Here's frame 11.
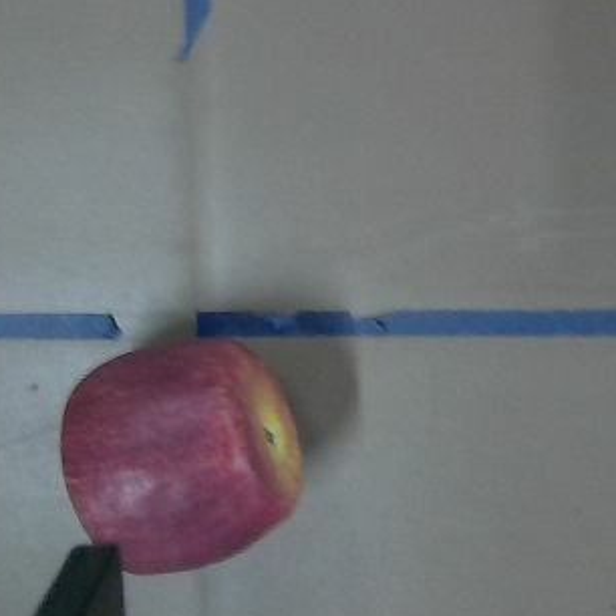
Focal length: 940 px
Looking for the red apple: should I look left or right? left
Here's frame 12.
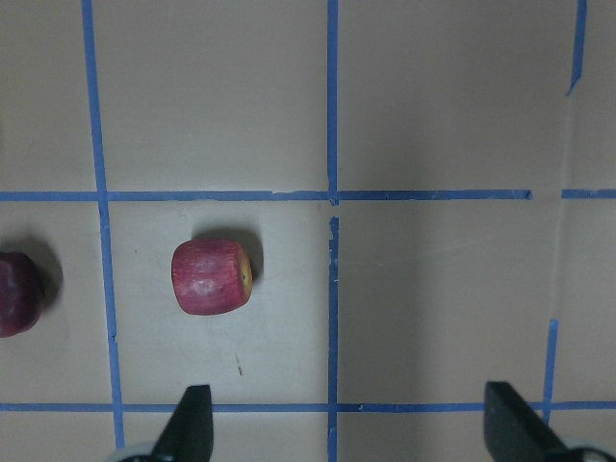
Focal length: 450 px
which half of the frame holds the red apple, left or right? left
